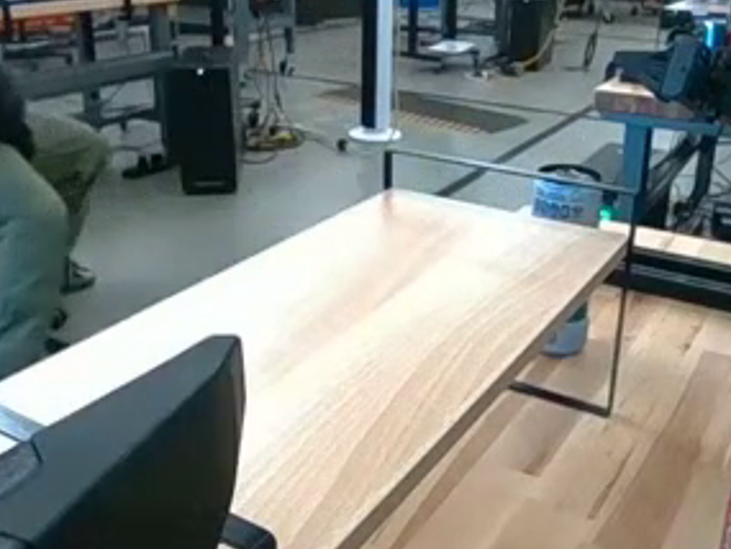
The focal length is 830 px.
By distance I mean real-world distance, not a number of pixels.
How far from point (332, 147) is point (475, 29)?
144.5 centimetres

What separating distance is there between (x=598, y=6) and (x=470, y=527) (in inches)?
184.64

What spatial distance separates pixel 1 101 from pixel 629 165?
146.1 centimetres

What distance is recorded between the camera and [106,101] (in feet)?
14.289

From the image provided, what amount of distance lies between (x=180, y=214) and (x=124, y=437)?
139.89 inches

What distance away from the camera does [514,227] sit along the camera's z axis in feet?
1.947

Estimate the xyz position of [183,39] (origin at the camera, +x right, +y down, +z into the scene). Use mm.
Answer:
(-971, -1265, 4480)

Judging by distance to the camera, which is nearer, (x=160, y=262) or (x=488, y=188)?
(x=160, y=262)

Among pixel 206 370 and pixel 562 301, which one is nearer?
pixel 206 370

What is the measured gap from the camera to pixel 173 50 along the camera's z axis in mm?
3977

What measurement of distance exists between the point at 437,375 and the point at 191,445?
32.8 centimetres

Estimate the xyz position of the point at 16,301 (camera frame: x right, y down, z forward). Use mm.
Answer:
(-820, 61, 2026)

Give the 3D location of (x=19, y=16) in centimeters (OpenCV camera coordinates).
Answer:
(-132.8, -99.6, 323.8)

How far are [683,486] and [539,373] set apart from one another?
0.164 m

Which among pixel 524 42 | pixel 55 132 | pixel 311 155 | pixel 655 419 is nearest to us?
pixel 655 419

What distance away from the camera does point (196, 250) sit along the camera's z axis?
3174 mm

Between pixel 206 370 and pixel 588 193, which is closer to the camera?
pixel 206 370

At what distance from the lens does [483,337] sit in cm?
44.7

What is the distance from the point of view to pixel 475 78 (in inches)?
206.59

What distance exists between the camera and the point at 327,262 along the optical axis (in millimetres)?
539

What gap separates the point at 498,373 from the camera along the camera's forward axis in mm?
411

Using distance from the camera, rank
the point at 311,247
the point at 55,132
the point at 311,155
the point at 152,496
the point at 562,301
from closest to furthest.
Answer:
the point at 152,496
the point at 562,301
the point at 311,247
the point at 55,132
the point at 311,155

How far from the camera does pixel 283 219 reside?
3.460m
